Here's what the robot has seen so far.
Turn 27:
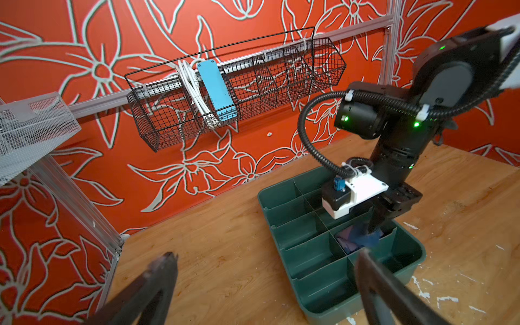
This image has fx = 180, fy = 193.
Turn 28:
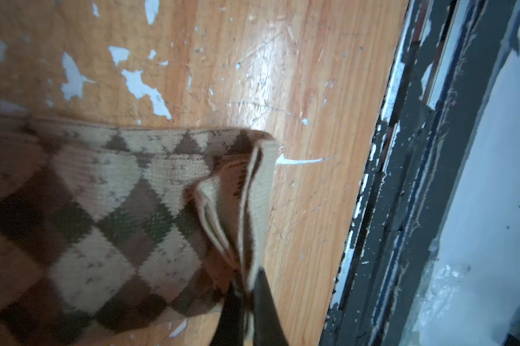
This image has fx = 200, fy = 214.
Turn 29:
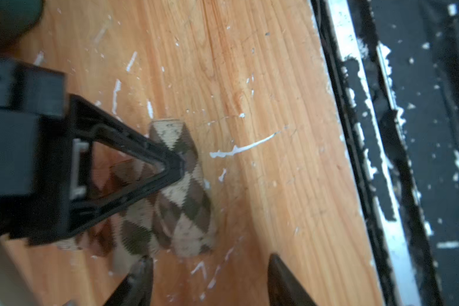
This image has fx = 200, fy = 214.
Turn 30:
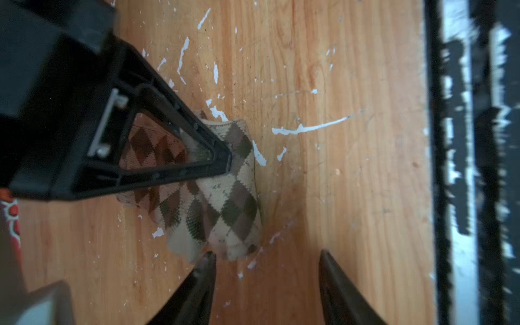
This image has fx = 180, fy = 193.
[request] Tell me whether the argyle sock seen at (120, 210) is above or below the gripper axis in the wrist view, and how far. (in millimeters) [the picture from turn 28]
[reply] That's 35 millimeters up, gripper frame.
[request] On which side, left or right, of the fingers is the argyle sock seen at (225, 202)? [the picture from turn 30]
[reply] For the argyle sock seen at (225, 202), it's left.
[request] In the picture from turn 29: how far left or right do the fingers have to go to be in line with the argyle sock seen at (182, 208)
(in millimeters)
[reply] Roughly 16 millimeters to the left for the argyle sock seen at (182, 208).
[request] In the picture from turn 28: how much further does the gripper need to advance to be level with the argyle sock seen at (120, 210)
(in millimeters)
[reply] 6 millimeters along the approach axis.
